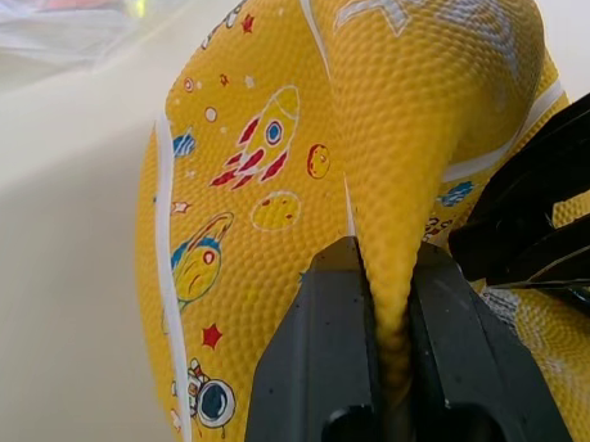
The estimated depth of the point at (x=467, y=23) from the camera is 8.9cm.
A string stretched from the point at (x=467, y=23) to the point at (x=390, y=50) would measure 1.8cm.
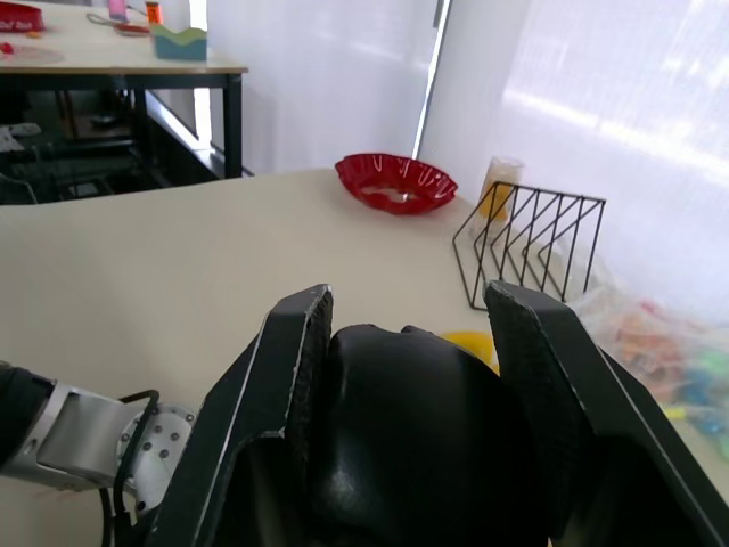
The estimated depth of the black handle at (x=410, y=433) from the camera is 6.8cm.
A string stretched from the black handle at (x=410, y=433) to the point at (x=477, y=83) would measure 98.7cm.
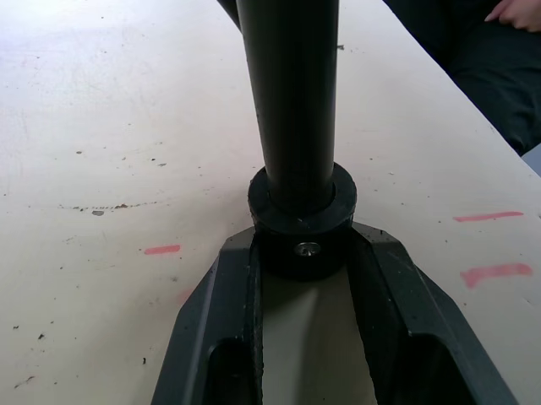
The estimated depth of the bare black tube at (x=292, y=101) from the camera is 6.1cm.
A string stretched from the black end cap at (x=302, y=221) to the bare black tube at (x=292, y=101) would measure 3.0cm.
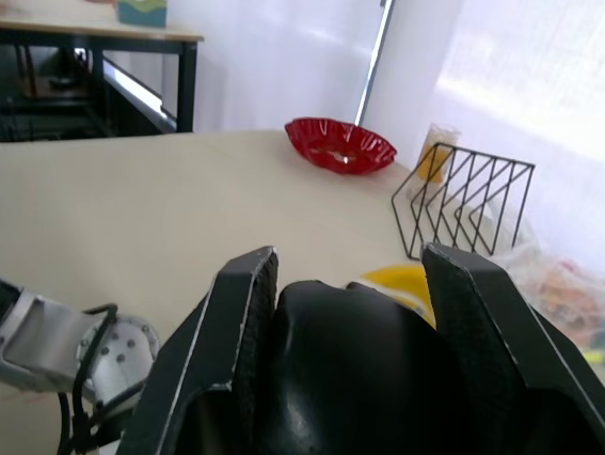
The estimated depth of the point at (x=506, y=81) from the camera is 80.0cm.
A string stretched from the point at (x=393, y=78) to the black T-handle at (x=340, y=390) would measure 103.6cm.
